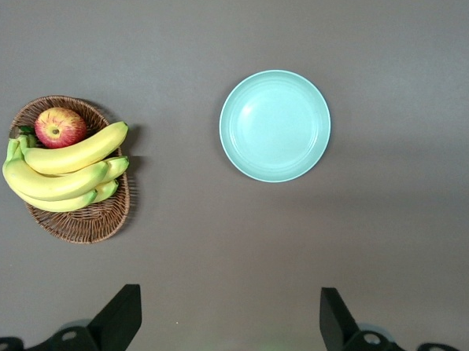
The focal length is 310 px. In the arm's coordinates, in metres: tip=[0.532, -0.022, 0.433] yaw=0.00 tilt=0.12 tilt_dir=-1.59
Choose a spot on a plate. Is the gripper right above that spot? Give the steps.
Plate: at (275, 117)
Going straight down, the gripper lands at: (245, 174)
Offset right in the image ~ 0.055 m
Offset up in the image ~ 0.106 m
Image right, in the arm's axes = (cos(yaw), sin(yaw)) = (cos(0.00), sin(0.00)) = (1.000, 0.000)
Image up, in the arm's axes = (-sin(yaw), cos(yaw)) = (0.000, 1.000)
Move = offset right * image right + offset up * image up = 0.055 * (1.000, 0.000) + 0.106 * (0.000, 1.000) = (0.055, 0.106) m
Goal = tip + move = (0.532, -0.022) + (0.055, 0.106) = (0.587, 0.084) m
Length of the move = sqrt(0.055**2 + 0.106**2) = 0.119 m
Lined up (within 0.02 m)? 0.119 >= 0.02, so no
